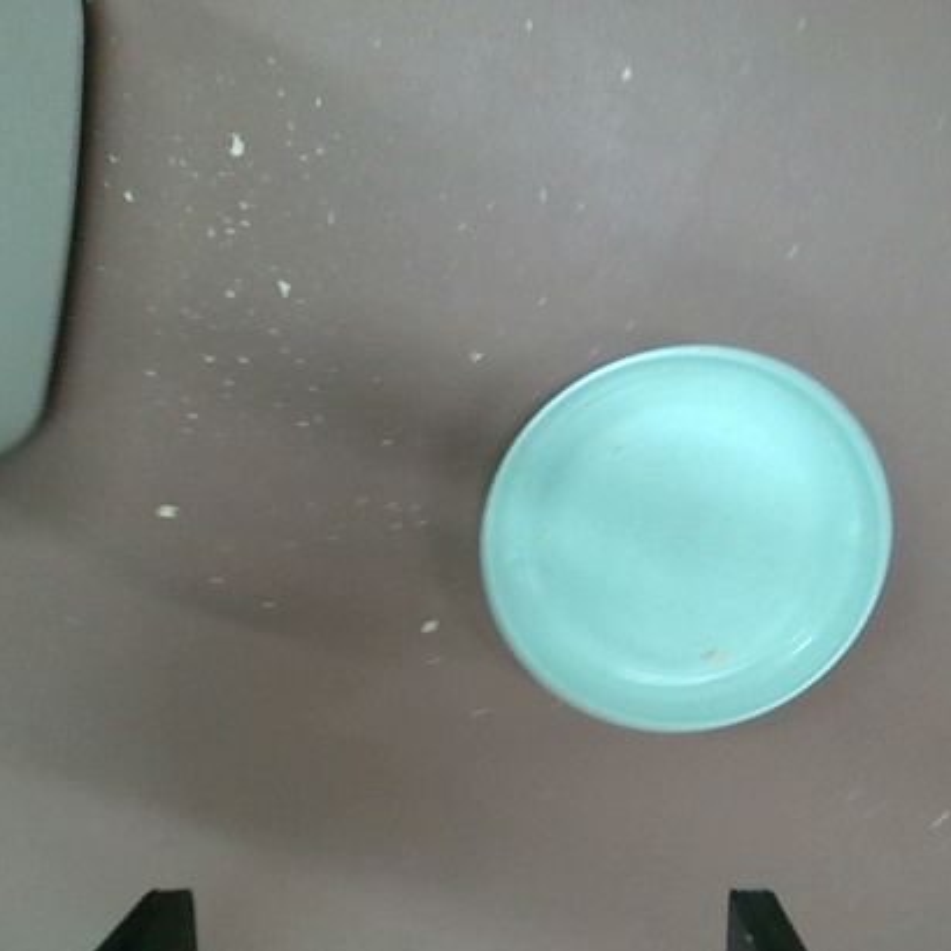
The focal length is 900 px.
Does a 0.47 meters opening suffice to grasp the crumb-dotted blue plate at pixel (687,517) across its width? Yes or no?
Yes.
